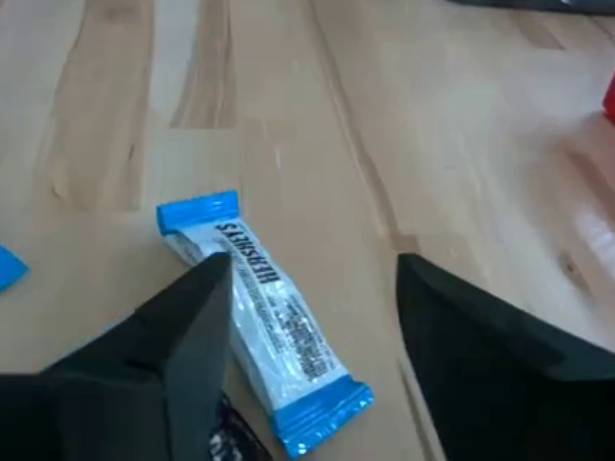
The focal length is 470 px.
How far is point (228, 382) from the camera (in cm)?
14.4
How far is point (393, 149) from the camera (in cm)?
22.4
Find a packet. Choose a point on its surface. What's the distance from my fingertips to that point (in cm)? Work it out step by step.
Where the fingertips would meet: pixel (326, 279), depth ≈ 10.9 cm
Packet: pixel (307, 390), depth ≈ 13.5 cm
Ahead = object depth - fingertip depth = 13.5 - 10.9 = 2.6 cm
Right of the fingertips ≈ -0.3 cm
Down from the fingertips ≈ 3.6 cm
Straight-line distance = √(ahead² + right² + down²) = √(2.6² + (-0.3)² + 3.6²) = 4.5 cm
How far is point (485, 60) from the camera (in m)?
0.286
